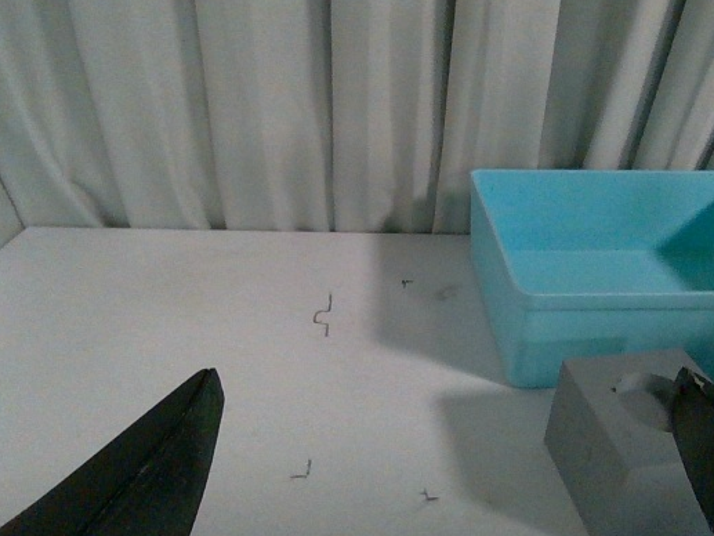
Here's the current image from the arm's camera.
> Depth reading at pixel <18, 98>? Tell me briefly.
Estimated at 58.3 cm.
> What's the z-distance of pixel <449, 467> from the camera? Tell me briefly.
39.3 cm, roughly.
> Which is farther from the spot the photo was taken from, pixel <405, 466> or pixel <698, 22>? Tell me briefly.
Pixel <698, 22> is further away.
> Estimate the distance that separates pixel <405, 466> and pixel <298, 406>. Tell me briefly.
Somewhere around 10.0 cm.
> Tell me the distance from the viewpoint to pixel <601, 493>. Tell me briefly.
I'd estimate 32.3 cm.
> Is pixel <271, 397> less than 30 cm from the camera? (Y/N)
N
